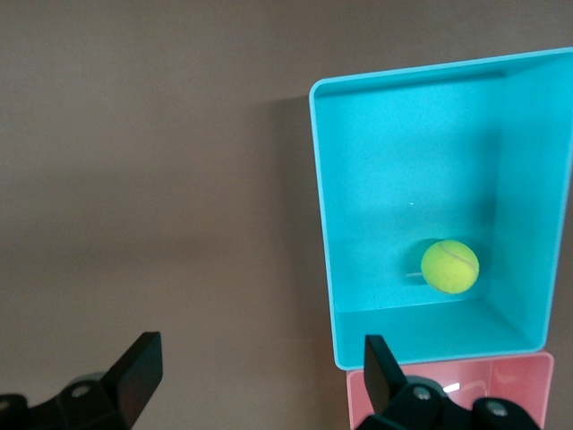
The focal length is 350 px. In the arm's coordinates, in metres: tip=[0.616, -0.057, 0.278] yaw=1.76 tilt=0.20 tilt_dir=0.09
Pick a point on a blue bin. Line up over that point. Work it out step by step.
Blue bin: pixel (454, 150)
Where the gripper would land: (282, 193)
Offset right in the image ≈ 0.211 m
Offset up in the image ≈ 0.053 m
Image right, in the arm's axes = (cos(yaw), sin(yaw)) = (cos(1.76), sin(1.76)) = (-0.188, 0.982)
Image up, in the arm's axes = (-sin(yaw), cos(yaw)) = (-0.982, -0.188)
Move = offset right * image right + offset up * image up = 0.211 * (-0.188, 0.982) + 0.053 * (-0.982, -0.188) = (-0.092, 0.197) m
Target = tip + move = (0.616, -0.057) + (-0.092, 0.197) = (0.524, 0.140) m
Distance to move = sqrt((-0.092)^2 + 0.197^2) = 0.217 m
Lined up to begin with (within 0.02 m)? 0.217 >= 0.02, so no
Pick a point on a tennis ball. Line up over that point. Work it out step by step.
Tennis ball: pixel (450, 264)
Where the gripper would land: (282, 193)
Offset right in the image ≈ 0.203 m
Offset up in the image ≈ -0.078 m
Image right, in the arm's axes = (cos(yaw), sin(yaw)) = (cos(1.76), sin(1.76)) = (-0.188, 0.982)
Image up, in the arm's axes = (-sin(yaw), cos(yaw)) = (-0.982, -0.188)
Move = offset right * image right + offset up * image up = 0.203 * (-0.188, 0.982) + (-0.078) * (-0.982, -0.188) = (0.038, 0.214) m
Target = tip + move = (0.616, -0.057) + (0.038, 0.214) = (0.654, 0.157) m
Distance to move = sqrt(0.038^2 + 0.214^2) = 0.217 m
Lined up to begin with (within 0.02 m)? 0.217 >= 0.02, so no
